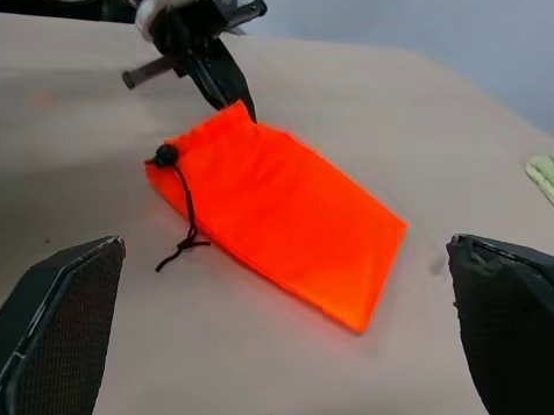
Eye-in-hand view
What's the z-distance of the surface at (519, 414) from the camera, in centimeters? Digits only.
7.6
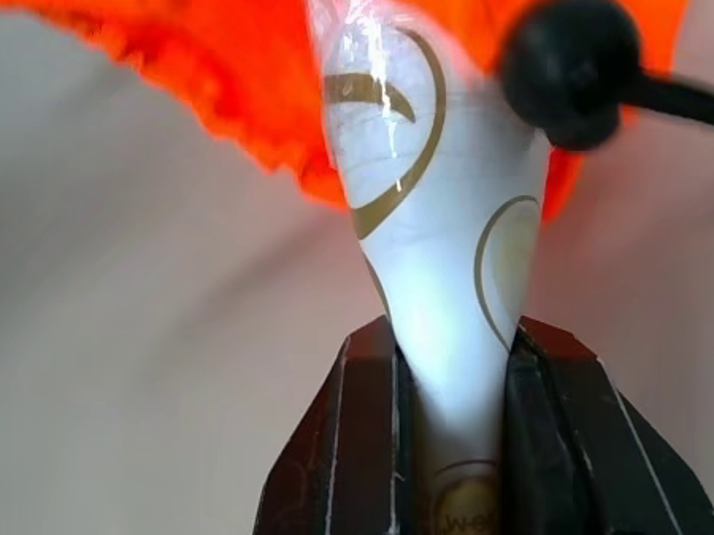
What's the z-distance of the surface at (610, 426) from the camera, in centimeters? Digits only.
6.3
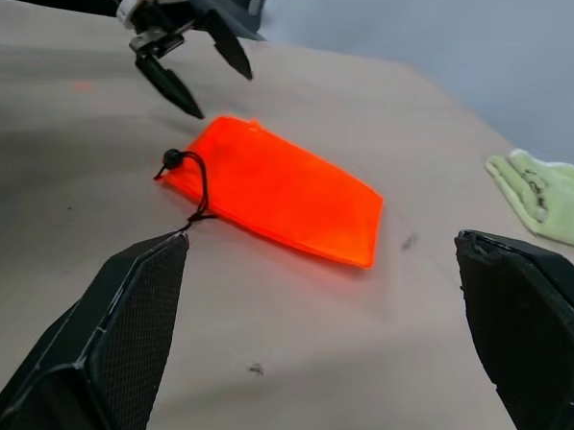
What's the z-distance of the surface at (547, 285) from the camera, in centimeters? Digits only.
6.7
